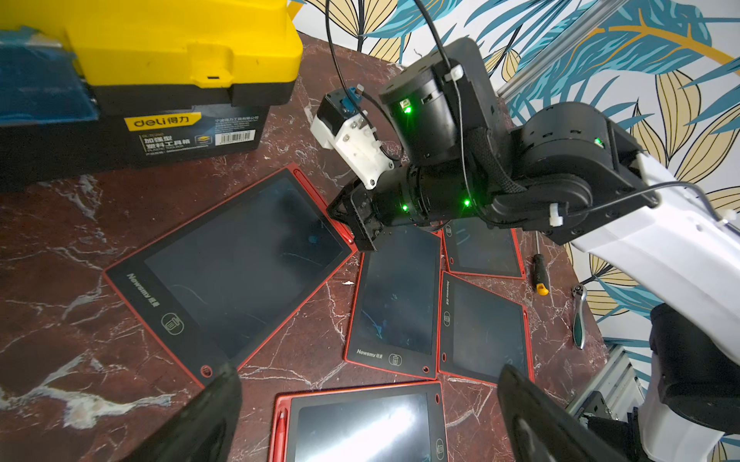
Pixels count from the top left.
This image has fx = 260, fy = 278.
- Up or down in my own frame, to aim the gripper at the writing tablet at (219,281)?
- down
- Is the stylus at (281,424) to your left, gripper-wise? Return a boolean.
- true
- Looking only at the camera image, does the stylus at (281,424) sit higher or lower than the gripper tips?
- lower
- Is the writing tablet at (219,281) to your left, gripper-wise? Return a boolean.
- true
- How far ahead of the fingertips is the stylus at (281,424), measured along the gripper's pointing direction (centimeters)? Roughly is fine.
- 8 centimeters
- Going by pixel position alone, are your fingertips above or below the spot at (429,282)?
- below
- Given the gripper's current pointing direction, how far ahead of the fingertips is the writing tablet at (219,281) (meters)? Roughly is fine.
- 0.15 meters
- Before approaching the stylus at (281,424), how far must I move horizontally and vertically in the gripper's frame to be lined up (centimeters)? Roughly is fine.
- left by 9 centimeters and down by 19 centimeters
